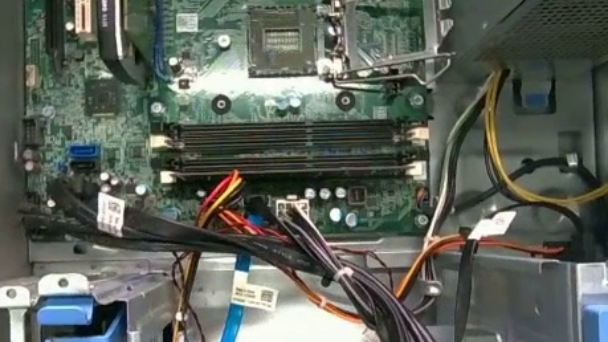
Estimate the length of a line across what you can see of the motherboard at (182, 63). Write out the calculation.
Physical size ≈ 24.3 cm
Opposite edges: (27, 61), (432, 68)
Apparent size = √((432 - 27)² + (68 - 61)²) = 405 px
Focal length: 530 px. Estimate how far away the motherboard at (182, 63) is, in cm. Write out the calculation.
Distance = focal length × physical size / apparent size = 530 × 24.3 / 405 = 31.8 cm
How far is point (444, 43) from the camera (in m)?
0.298
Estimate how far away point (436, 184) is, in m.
0.320
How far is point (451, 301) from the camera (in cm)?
27.3
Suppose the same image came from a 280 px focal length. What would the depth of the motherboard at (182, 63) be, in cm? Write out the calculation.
Distance = focal length × physical size / apparent size = 280 × 24.3 / 405 = 16.8 cm
